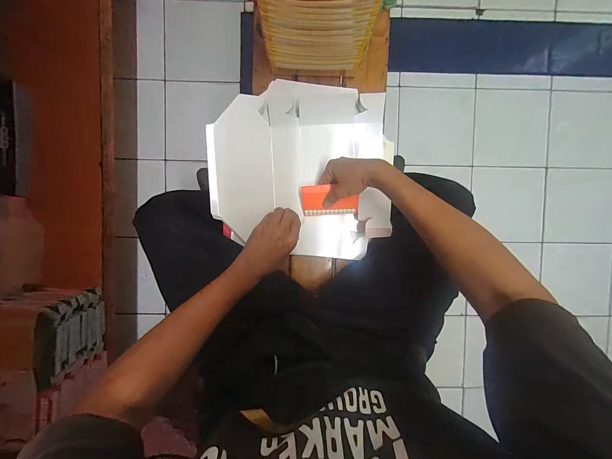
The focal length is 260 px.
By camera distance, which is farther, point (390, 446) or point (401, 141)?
point (401, 141)

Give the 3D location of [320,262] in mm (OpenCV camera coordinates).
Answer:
(33, 72, 570)

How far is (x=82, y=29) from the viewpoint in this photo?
2.510 feet

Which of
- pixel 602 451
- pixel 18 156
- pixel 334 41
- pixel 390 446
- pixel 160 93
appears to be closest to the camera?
pixel 602 451

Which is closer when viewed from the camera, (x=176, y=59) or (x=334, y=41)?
(x=334, y=41)

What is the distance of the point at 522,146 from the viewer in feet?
3.60

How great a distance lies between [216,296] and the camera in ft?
1.25

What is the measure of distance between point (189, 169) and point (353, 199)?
0.65 metres

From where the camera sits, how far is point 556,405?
195 mm

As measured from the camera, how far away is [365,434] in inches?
11.23

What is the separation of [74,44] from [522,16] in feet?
5.03

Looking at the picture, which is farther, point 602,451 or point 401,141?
point 401,141

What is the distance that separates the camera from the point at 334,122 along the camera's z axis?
1.683 ft

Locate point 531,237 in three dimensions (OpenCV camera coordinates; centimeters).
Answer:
(93.5, 3.3, 106.6)

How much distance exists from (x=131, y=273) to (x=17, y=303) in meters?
0.27

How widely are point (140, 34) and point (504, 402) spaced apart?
1343 mm

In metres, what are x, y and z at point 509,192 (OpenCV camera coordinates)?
(0.889, -0.162, 1.120)

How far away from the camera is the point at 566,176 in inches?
47.60

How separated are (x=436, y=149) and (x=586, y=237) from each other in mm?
801

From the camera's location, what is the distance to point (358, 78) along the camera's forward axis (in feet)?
1.79

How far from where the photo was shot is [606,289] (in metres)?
1.10

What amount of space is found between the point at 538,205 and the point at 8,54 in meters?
1.75

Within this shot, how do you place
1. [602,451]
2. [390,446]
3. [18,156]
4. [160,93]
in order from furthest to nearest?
[160,93]
[18,156]
[390,446]
[602,451]
